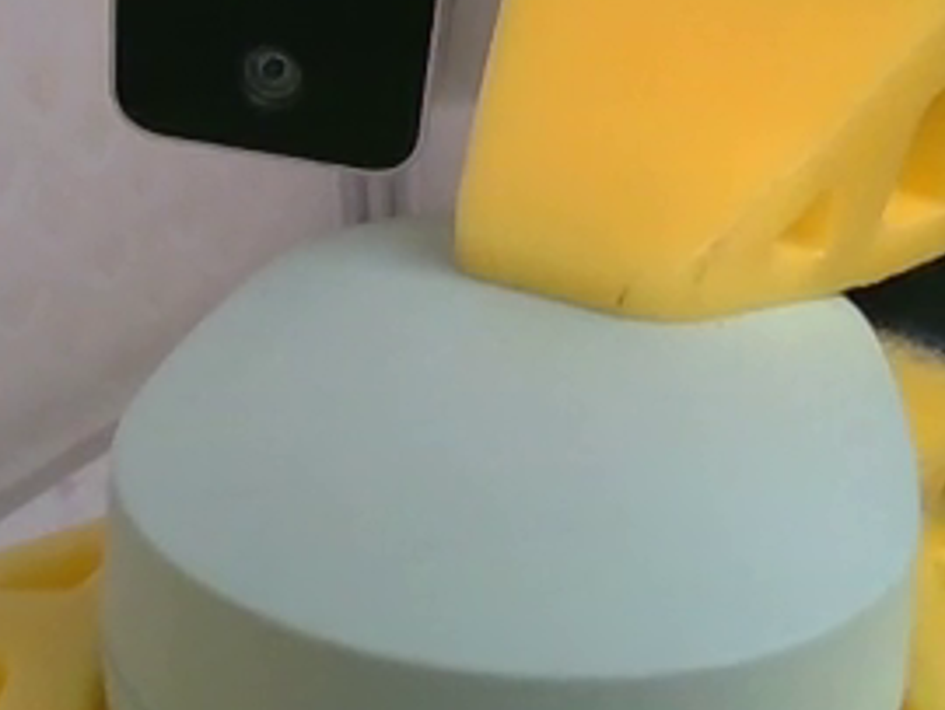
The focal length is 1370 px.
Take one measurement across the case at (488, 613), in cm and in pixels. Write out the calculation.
Actual span ~ 3.9 cm
Opposite edges: (103, 613), (911, 613)
Span in pixels = 911 - 103 = 808 px
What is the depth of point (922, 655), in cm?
7.4
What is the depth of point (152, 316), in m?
0.791
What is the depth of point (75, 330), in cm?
73.9
